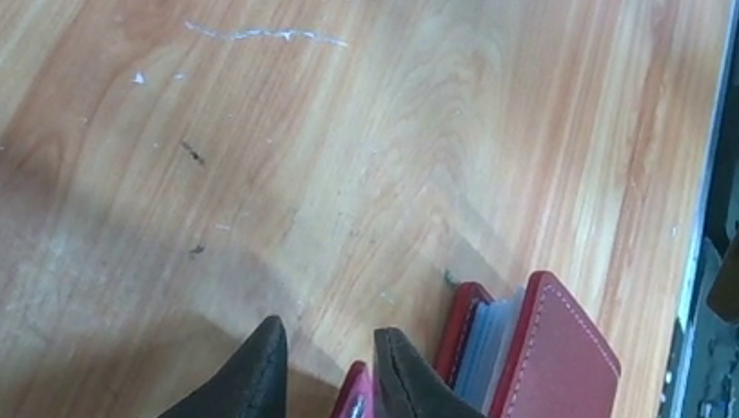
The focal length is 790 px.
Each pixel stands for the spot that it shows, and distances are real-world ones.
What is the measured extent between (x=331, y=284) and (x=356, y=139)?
0.035 meters

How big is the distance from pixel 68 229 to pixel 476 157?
12.6 cm

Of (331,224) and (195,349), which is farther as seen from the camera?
(331,224)

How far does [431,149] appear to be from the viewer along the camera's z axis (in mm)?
207

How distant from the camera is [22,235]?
0.122 meters

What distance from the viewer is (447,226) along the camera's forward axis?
212 millimetres

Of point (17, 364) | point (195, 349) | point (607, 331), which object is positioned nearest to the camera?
point (17, 364)

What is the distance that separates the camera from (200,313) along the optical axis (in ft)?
0.487

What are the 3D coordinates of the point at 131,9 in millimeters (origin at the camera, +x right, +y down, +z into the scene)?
(-43, -36, 140)

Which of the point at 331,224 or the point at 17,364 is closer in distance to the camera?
the point at 17,364

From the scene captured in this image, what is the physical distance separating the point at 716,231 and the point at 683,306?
0.047 meters

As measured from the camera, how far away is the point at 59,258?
12.7cm

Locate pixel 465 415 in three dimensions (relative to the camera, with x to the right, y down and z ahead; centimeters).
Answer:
(1.2, 2.6, 9.8)

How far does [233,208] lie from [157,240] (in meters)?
0.019

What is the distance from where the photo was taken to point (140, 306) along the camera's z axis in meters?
0.138

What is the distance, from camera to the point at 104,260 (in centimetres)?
13.3

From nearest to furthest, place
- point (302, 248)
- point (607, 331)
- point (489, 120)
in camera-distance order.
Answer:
point (302, 248)
point (489, 120)
point (607, 331)

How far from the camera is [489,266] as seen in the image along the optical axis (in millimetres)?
226

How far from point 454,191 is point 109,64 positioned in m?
0.106

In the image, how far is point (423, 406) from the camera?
0.325 feet

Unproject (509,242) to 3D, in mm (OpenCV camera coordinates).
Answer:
(41, 10, 236)

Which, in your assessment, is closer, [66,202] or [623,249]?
[66,202]

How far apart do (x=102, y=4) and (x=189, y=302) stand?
0.056 m
